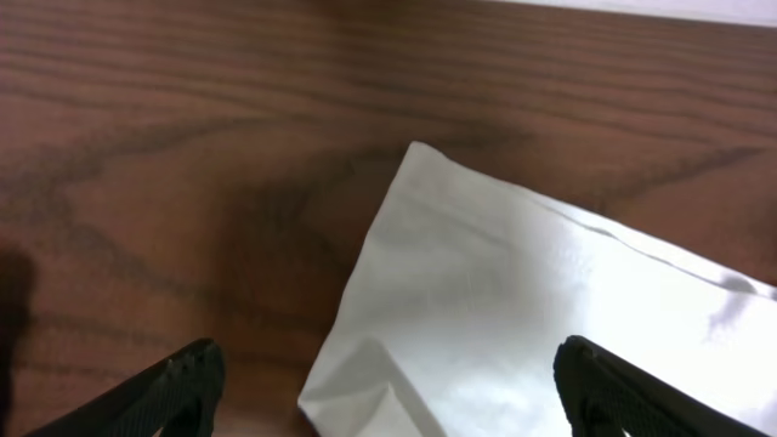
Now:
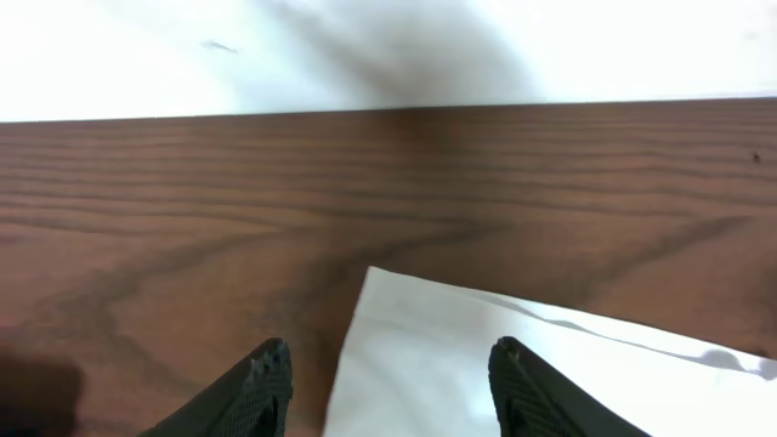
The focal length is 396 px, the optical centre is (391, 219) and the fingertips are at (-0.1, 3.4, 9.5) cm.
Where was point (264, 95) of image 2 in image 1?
out of view
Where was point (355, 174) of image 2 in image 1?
[367, 61]
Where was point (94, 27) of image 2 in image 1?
out of view
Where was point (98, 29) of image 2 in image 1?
out of view
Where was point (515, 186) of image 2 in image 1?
[542, 94]
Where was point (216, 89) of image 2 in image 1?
out of view
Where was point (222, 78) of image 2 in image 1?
out of view
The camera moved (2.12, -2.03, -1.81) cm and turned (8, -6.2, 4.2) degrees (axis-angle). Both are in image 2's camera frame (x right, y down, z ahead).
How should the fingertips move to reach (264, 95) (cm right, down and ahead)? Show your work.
In image 1: out of view, so can't triangulate
Depth ≈ 19.7 cm
Right of the camera = (x - centre x) * depth / focal length = (264 - 391) * 19.7 / 396 = -6.3 cm
Down from the camera = (y - centre y) * depth / focal length = (95 - 219) * 19.7 / 396 = -6.2 cm
Offset = (right, down, depth) - fingertips = (-6.3, -6.2, 19.7) - (-0.1, 3.4, 9.5) = (-6.2, -9.6, 10.2) cm
Would closing now pinch that exact spot? no
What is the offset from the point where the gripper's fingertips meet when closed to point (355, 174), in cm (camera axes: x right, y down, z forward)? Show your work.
In image 1: (367, 61)
Lens distortion: small
Corrected for the turn = (367, 61) rotated by (-8, 6.2, -4.2) degrees = (401, 123)
Parallax in y = 123 - 174 = -51 px
Pixels from centre = 123 - 219 = -96 px
Depth = (focal length * move down - pixels from centre * move ahead) / parallax = (396 * (-2.03) - (-96) * (-1.81)) / (-51) = (-803.88 - 173.76) / (-51) = -977.64 / (-51) = 19.2 cm
Right of the camera = (x - centre x) * depth / focal length = (355 - 391) * 19.2 / 396 = -1.7 cm
Down from the camera = (y - centre y) * depth / focal length = (174 - 219) * 19.2 / 396 = -2.2 cm
Offset = (right, down, depth) - fingertips = (-1.7, -2.2, 19.2) - (-0.1, 3.4, 9.5) = (-1.6, -5.6, 9.7) cm
Would closing now pinch that exact spot? no
